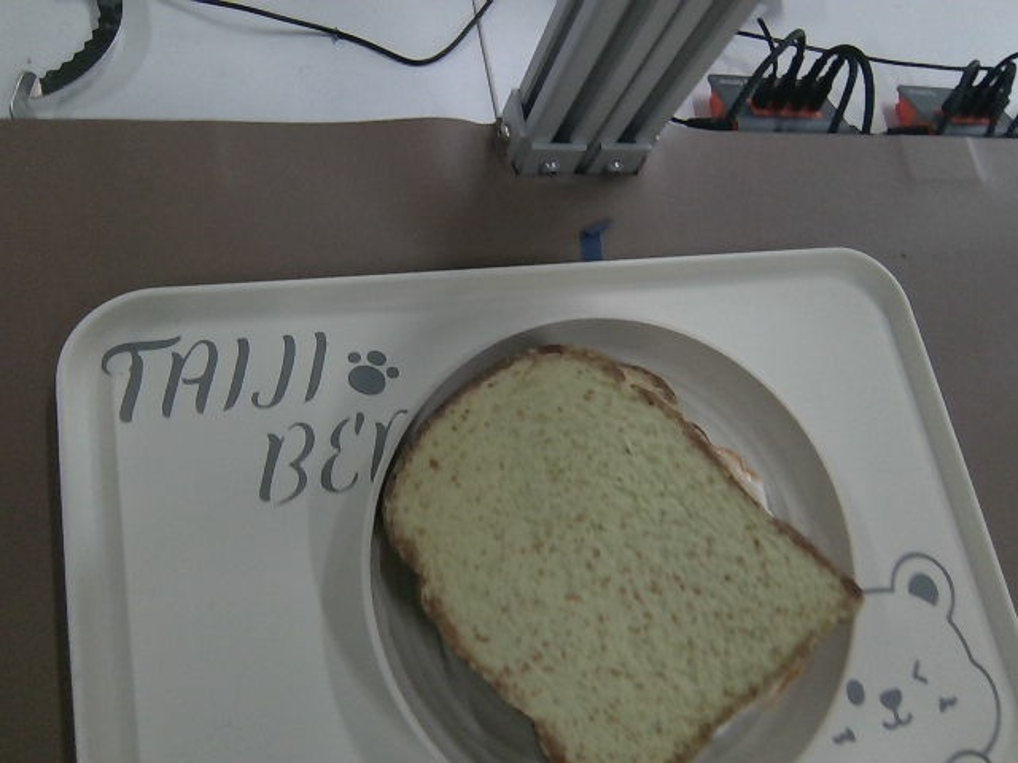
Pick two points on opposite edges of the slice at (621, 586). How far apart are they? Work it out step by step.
Real size ≈ 14.1 cm
Opposite edges: (447, 401), (737, 709)
Size in pixels = sqrt((737 - 447)^2 + (709 - 401)^2) = 423 px
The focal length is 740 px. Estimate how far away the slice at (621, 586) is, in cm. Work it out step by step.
Distance from the camera = focal length * real size / size in pixels = 740 * 14.1 / 423 = 24.7 cm
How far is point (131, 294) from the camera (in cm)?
27.4
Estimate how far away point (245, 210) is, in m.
0.303
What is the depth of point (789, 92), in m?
0.492
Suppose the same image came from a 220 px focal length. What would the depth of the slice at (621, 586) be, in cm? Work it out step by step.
Distance from the camera = focal length * real size / size in pixels = 220 * 14.1 / 423 = 7.3 cm
